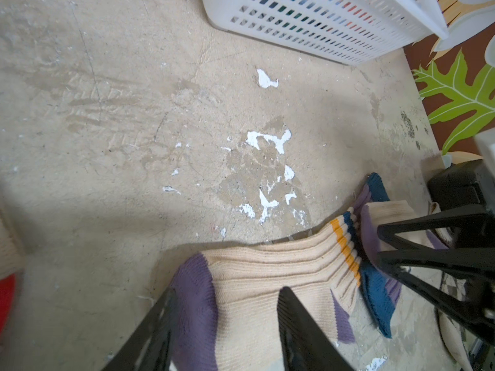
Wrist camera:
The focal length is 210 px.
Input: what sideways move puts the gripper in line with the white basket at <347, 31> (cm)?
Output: right by 12.6
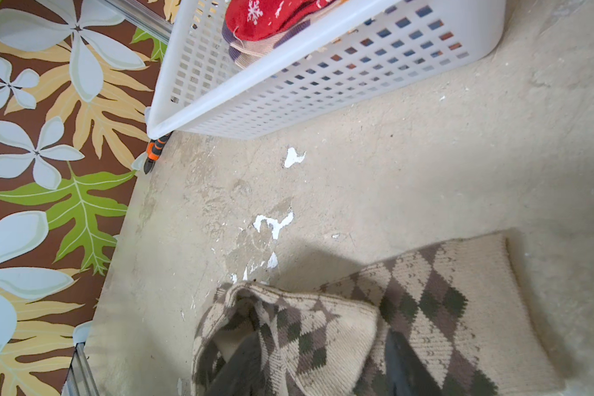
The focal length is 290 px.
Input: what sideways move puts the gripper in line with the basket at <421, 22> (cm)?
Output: right by 4.9
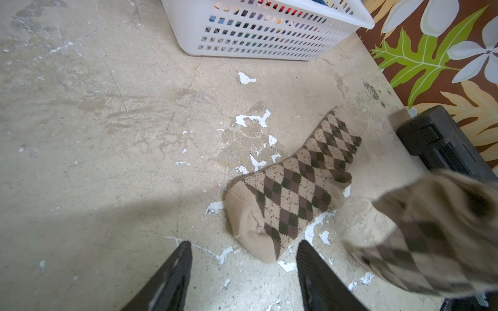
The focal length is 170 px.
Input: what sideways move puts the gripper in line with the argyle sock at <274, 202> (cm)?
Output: right by 3.0
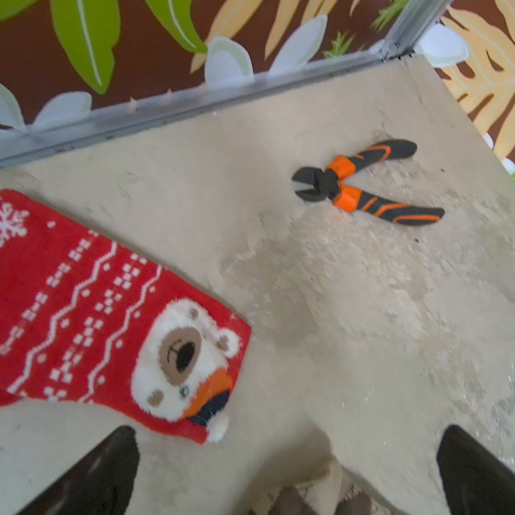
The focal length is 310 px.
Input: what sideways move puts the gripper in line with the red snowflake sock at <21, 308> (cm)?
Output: left by 12.4
